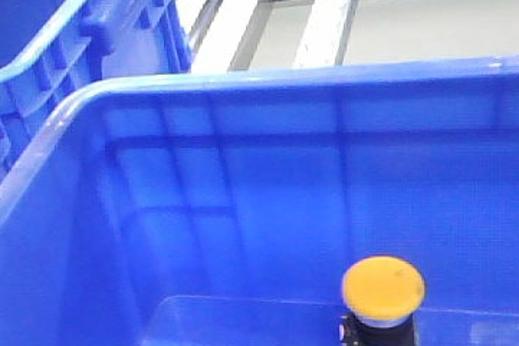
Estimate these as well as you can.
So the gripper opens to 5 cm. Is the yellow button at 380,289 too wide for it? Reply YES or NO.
NO
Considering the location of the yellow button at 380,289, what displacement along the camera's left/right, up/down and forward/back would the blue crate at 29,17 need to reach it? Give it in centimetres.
23.3 right, then 24.6 down, then 33.7 back
